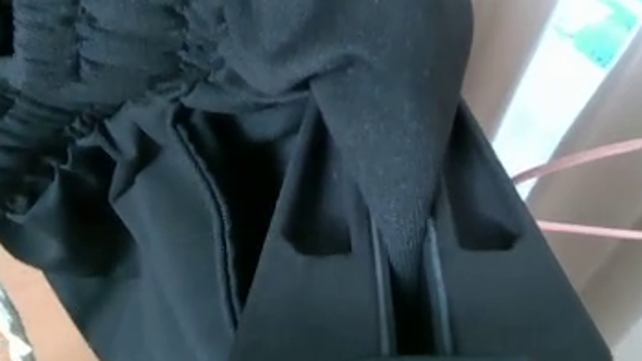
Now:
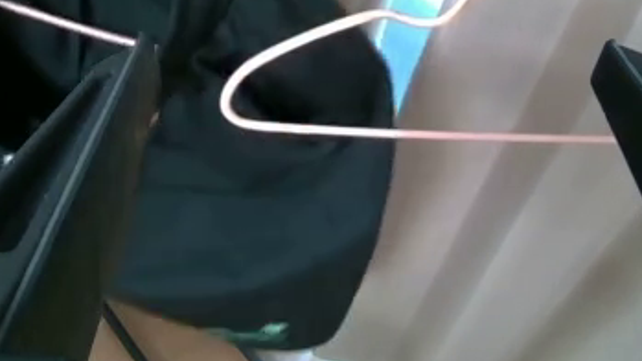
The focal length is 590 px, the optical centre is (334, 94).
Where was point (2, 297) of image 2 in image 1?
on the gripper
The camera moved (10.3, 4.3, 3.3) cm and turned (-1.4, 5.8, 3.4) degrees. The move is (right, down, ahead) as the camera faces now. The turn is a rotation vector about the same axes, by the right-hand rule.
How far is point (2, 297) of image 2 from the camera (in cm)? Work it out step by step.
Match in image 1: it moves with the camera, so can't triangulate
Estimated depth ≈ 7.9 cm
